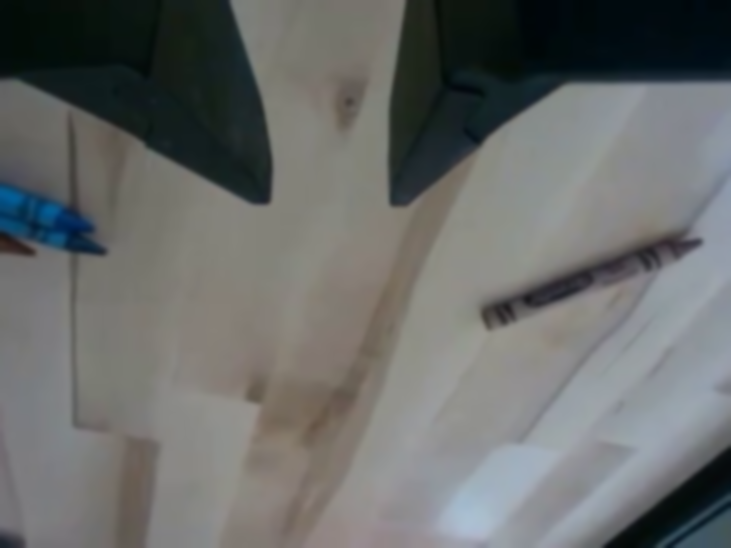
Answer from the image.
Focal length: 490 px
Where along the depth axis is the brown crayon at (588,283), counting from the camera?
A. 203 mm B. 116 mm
A. 203 mm
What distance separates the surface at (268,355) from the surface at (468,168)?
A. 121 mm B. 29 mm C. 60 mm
A. 121 mm
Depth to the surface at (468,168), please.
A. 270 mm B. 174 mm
B. 174 mm
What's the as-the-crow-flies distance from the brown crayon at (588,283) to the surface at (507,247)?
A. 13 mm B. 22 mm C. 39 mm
C. 39 mm
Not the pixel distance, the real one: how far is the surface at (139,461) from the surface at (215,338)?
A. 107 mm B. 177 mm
A. 107 mm
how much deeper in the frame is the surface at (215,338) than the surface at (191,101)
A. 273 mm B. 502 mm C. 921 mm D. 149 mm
D. 149 mm
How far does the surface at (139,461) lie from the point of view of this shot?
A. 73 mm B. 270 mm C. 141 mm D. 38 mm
B. 270 mm
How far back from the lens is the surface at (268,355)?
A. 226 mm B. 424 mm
A. 226 mm
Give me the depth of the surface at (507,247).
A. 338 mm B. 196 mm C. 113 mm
B. 196 mm
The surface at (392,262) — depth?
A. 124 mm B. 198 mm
B. 198 mm
